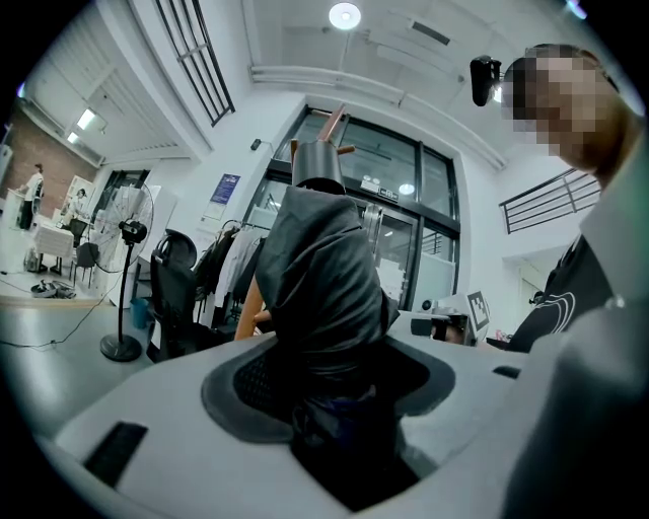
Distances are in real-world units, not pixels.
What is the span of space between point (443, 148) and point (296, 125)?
3.147 m

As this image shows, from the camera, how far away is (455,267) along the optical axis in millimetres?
2209

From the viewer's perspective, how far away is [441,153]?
258.0 centimetres

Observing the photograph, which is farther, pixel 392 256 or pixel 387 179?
pixel 387 179

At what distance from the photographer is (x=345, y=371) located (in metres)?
0.085

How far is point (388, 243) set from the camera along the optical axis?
6.952 feet

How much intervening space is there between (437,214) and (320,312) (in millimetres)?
2972

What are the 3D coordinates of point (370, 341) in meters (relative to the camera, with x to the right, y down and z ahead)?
(0.028, 0.053, 0.089)

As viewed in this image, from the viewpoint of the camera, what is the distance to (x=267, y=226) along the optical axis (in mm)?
2021

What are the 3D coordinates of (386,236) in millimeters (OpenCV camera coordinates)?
(886, -311, 2129)

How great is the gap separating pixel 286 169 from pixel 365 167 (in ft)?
4.364

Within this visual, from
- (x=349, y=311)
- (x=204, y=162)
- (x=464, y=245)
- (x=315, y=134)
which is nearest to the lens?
(x=349, y=311)

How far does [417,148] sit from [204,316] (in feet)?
15.141

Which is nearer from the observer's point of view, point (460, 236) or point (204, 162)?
point (204, 162)

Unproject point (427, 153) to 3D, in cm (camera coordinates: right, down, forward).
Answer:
(227.3, -234.8, 266.4)

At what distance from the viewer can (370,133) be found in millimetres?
2537

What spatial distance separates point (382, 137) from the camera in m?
2.558

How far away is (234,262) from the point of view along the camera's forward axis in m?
1.344

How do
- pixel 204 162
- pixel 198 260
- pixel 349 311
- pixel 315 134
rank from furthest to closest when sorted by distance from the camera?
pixel 315 134
pixel 204 162
pixel 198 260
pixel 349 311

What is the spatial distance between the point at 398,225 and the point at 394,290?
97.2 centimetres

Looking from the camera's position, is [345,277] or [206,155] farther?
[206,155]

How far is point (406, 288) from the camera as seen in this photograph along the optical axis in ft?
6.738

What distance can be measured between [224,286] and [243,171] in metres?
1.523
